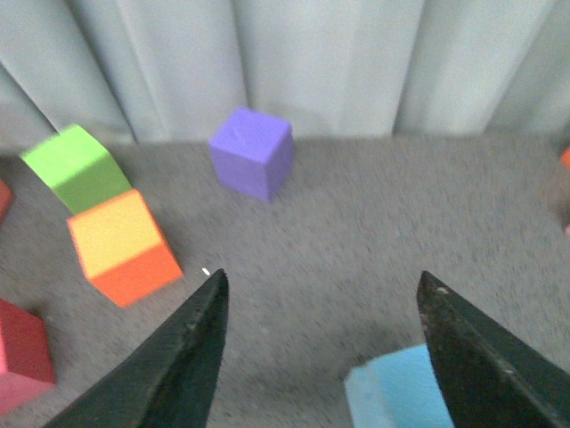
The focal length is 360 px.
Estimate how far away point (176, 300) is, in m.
0.313
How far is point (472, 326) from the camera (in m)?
0.076
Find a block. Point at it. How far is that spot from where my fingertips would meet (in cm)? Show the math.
Where the fingertips would meet: pixel (320, 283), depth ≈ 10.2 cm
Block: pixel (252, 144), depth ≈ 34.6 cm
Ahead = object depth - fingertip depth = 34.6 - 10.2 = 24.4 cm
Right of the fingertips ≈ -4.1 cm
Down from the fingertips ≈ -9.0 cm
Total distance = √(ahead² + right² + down²) = √(24.4² + (-4.1)² + (-9.0)²) = 26.3 cm
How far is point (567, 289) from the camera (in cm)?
32.8
